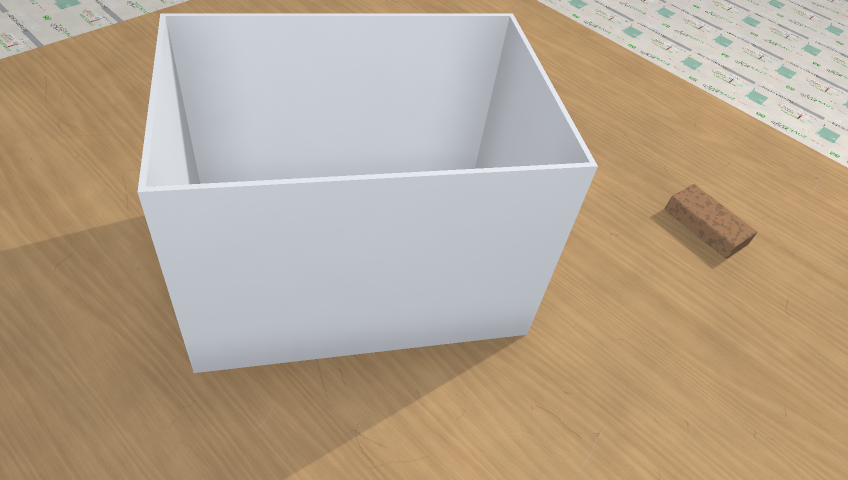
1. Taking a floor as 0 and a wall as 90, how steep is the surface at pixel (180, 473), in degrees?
0°
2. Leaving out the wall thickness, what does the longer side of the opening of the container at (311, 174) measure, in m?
0.200 m
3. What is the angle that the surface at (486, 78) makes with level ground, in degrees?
90°
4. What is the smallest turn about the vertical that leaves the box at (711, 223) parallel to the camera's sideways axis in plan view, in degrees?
54°
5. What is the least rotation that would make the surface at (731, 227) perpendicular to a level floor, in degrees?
90°
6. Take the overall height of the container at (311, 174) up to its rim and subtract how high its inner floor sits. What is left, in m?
0.143 m
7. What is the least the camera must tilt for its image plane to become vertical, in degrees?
48°
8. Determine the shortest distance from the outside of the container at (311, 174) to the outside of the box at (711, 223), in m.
0.149 m
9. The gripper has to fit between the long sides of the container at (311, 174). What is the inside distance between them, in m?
0.136 m
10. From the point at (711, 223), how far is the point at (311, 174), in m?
0.301 m
